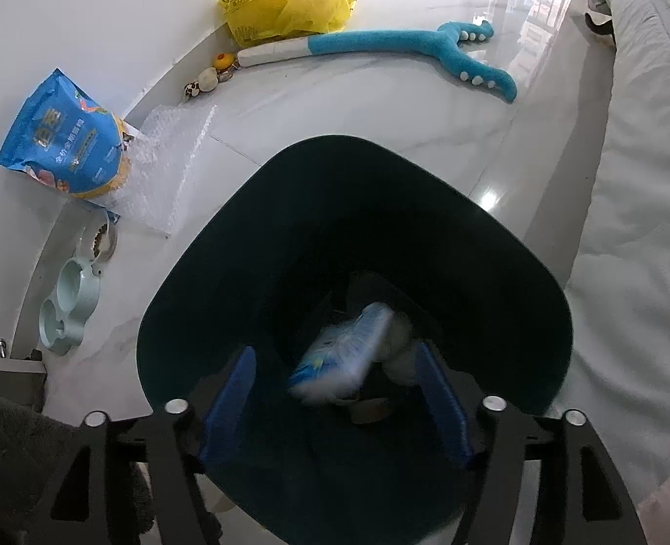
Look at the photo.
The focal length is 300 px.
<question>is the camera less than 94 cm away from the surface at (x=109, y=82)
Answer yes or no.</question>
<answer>yes</answer>
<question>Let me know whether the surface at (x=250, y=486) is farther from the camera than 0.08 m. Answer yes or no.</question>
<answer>yes</answer>
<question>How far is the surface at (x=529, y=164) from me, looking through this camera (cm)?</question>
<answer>42.6 cm</answer>
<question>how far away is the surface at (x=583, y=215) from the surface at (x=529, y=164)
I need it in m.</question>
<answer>0.137 m</answer>
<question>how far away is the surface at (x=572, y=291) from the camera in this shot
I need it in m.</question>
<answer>0.191 m</answer>
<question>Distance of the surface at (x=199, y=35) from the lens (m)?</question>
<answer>0.506 m</answer>
